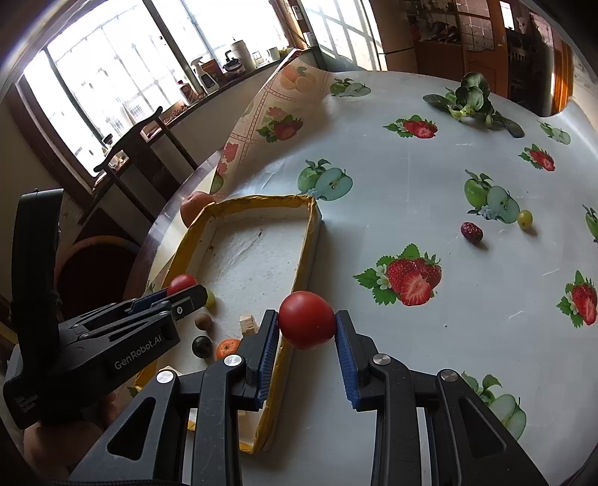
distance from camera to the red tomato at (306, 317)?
0.110 m
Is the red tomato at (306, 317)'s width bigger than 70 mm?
no
